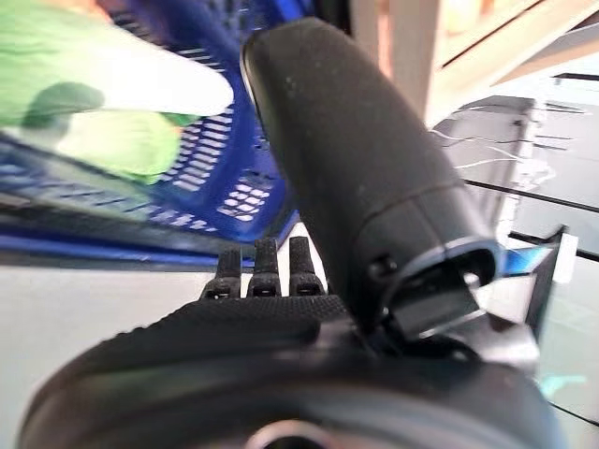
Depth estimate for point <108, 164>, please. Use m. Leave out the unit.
0.406
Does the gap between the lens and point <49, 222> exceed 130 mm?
Yes.
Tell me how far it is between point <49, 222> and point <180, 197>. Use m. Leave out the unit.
0.321
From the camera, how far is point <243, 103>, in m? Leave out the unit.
0.477
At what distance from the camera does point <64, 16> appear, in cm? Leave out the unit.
27.8
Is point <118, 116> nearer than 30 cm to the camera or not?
No.
